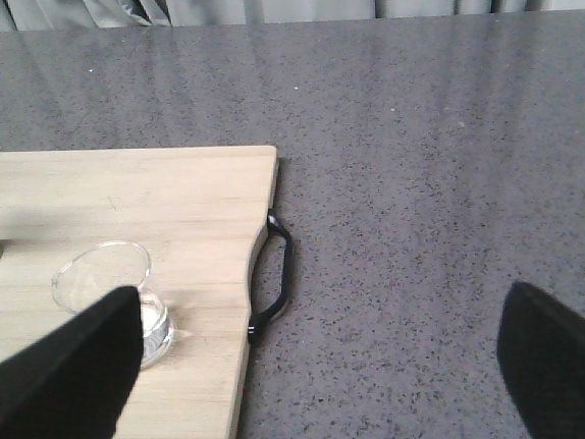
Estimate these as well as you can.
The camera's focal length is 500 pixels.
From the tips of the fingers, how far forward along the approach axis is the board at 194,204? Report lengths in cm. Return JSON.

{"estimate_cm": 26.9}

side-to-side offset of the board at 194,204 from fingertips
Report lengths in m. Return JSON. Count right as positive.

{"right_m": -0.105}

